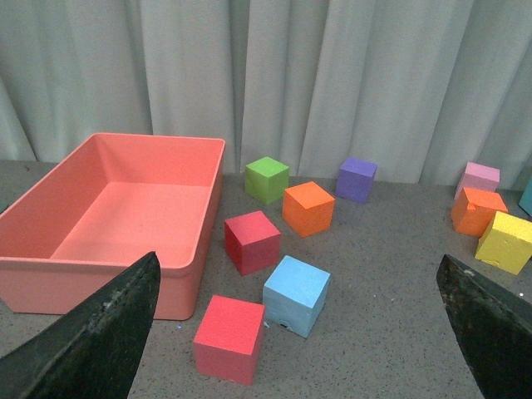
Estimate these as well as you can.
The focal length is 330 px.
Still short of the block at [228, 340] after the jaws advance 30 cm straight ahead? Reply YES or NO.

NO

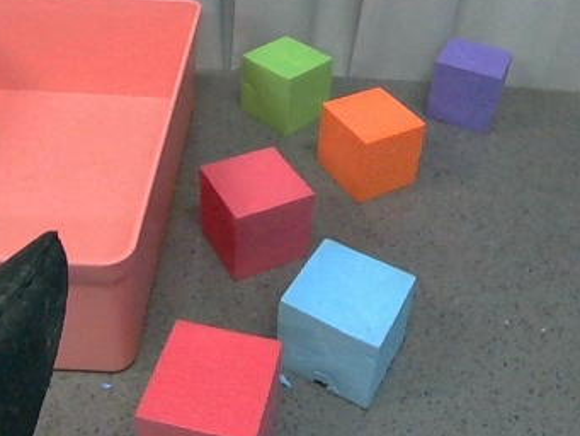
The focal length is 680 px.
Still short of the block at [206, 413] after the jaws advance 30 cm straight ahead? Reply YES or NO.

NO

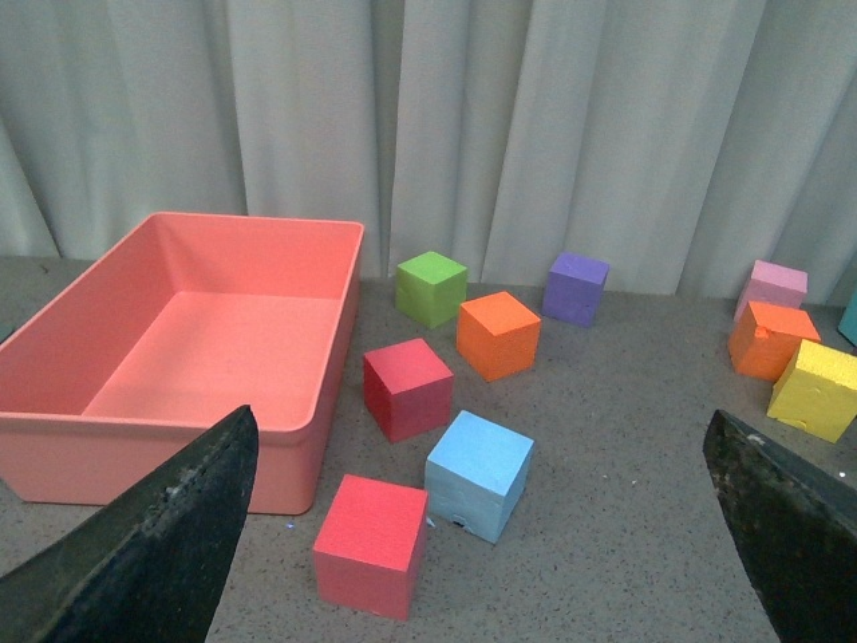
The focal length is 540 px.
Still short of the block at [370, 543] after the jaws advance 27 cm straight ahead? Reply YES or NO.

NO

